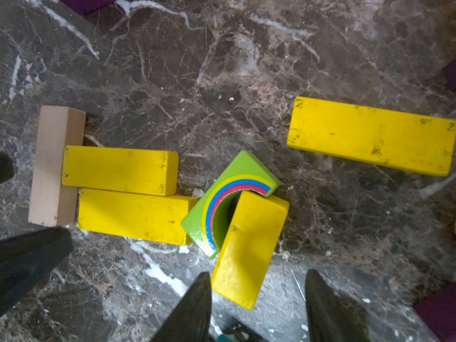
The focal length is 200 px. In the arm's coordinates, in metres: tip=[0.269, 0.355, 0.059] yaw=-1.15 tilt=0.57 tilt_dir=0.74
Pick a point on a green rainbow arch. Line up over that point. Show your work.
Green rainbow arch: at (229, 179)
Where the gripper would land: (266, 263)
Gap right in the picture: about -0.022 m
Gap up in the picture: about 0.044 m
Picture right, in the arm's axes = (cos(yaw), sin(yaw)) = (cos(-1.15), sin(-1.15)) = (0.408, -0.913)
Picture up, in the arm's axes = (-sin(yaw), cos(yaw)) = (0.913, 0.408)
Move = gap right * picture right + gap up * picture up = -0.022 * (0.408, -0.913) + 0.044 * (0.913, 0.408) = (0.031, 0.038) m
New position = tip + move = (0.269, 0.355) + (0.031, 0.038) = (0.300, 0.393) m
Length of the move = sqrt(0.031^2 + 0.038^2) = 0.049 m
Lined up to begin with (within 0.02 m)? 0.049 >= 0.02, so no
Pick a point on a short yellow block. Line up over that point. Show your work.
Short yellow block: at (250, 246)
Where the gripper would land: (266, 263)
Gap right in the picture: about -0.009 m
Gap up in the picture: about 0.009 m
Picture right, in the arm's axes = (cos(yaw), sin(yaw)) = (cos(-1.15), sin(-1.15)) = (0.408, -0.913)
Picture up, in the arm's axes = (-sin(yaw), cos(yaw)) = (0.913, 0.408)
Move = gap right * picture right + gap up * picture up = -0.009 * (0.408, -0.913) + 0.009 * (0.913, 0.408) = (0.005, 0.012) m
New position = tip + move = (0.269, 0.355) + (0.005, 0.012) = (0.274, 0.367) m
Length of the move = sqrt(0.005^2 + 0.012^2) = 0.013 m
Lined up to begin with (within 0.02 m)? 0.013 < 0.02, so yes
